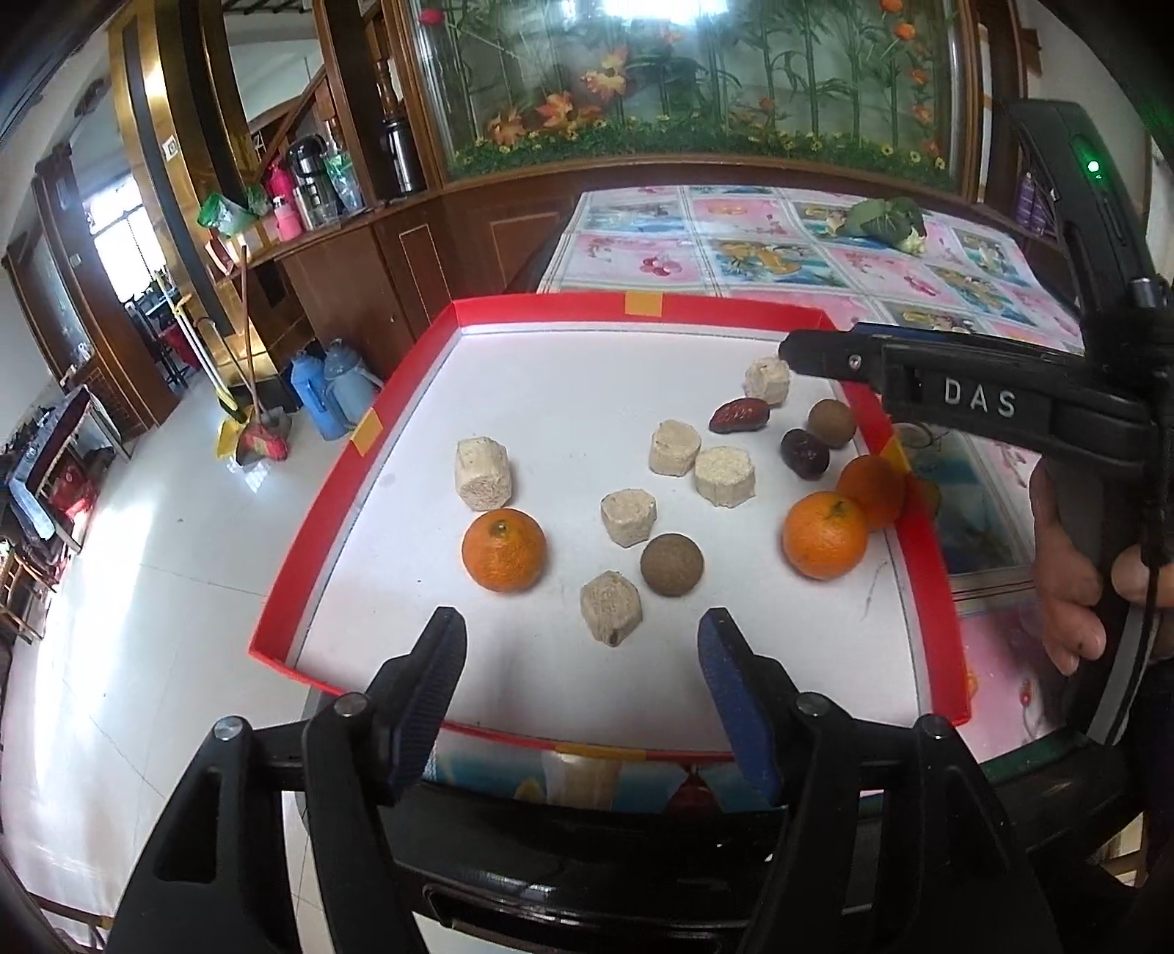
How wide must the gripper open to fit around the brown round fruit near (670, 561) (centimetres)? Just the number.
2.3

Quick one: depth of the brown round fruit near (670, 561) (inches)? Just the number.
6.1

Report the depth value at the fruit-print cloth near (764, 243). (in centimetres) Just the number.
41.8

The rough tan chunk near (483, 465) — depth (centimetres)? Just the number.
18.2

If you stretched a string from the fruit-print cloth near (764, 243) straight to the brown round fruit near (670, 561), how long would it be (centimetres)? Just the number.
43.7

